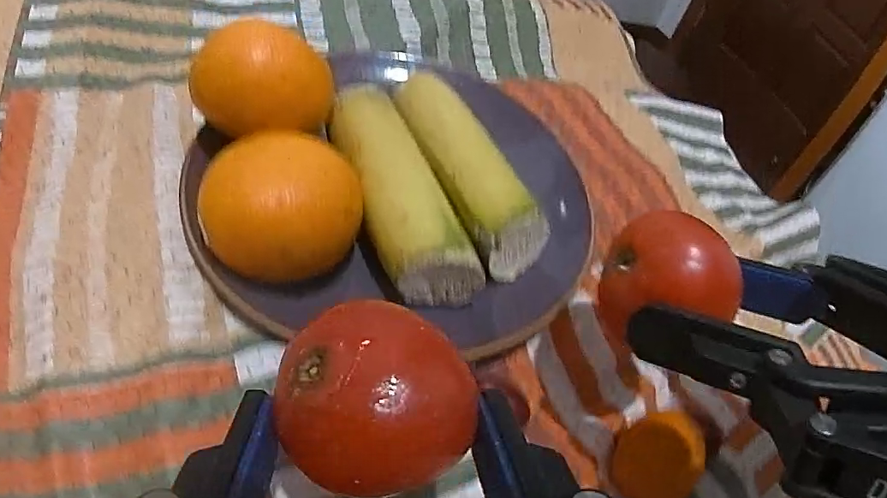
The purple plate located at (x=556, y=198) is at a depth of 0.248 m.
The red tomato located at (x=377, y=399) is approximately 0.042 m in width.
Straight-line distance, the purple plate located at (x=556, y=198) to the red tomato located at (x=377, y=399): 0.183 m.
The image puts the red tomato located at (x=377, y=399) at a depth of 0.100 m.
